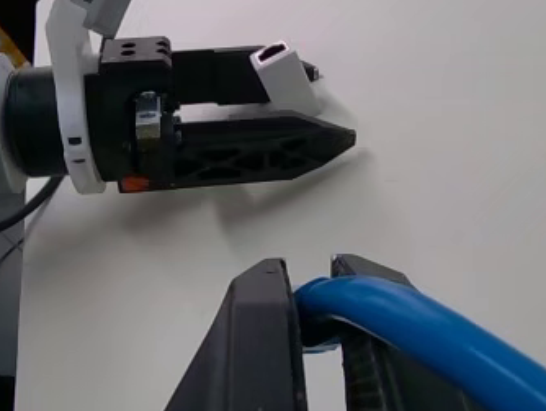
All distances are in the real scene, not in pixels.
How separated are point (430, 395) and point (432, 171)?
18.6 centimetres

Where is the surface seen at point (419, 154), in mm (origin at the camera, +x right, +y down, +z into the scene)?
(56, -19, 252)

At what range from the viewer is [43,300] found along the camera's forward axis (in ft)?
0.946

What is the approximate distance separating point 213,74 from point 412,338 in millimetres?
251

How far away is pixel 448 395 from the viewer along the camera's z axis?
0.213ft

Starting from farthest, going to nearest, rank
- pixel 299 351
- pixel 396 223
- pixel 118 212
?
pixel 118 212
pixel 396 223
pixel 299 351

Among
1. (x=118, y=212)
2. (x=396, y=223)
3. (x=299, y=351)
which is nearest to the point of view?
(x=299, y=351)

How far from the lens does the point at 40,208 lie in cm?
34.9

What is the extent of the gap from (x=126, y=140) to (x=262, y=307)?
0.204 metres

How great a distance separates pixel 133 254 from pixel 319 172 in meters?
0.089

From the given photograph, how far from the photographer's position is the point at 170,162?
0.267 metres

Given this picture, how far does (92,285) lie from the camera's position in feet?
0.920

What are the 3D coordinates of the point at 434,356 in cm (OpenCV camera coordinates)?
(1.6, 1.5, 6.4)

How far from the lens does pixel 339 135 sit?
268 mm

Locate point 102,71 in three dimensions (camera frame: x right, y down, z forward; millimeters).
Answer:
(-69, -54, 261)

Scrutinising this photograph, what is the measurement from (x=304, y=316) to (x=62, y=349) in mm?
205

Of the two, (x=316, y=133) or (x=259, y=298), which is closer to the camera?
(x=259, y=298)

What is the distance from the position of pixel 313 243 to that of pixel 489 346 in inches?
7.11

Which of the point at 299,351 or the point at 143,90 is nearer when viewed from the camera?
the point at 299,351

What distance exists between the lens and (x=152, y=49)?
0.892 ft

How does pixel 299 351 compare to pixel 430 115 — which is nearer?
pixel 299 351

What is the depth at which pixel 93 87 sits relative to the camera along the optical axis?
0.856ft

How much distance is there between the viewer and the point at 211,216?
10.89 inches
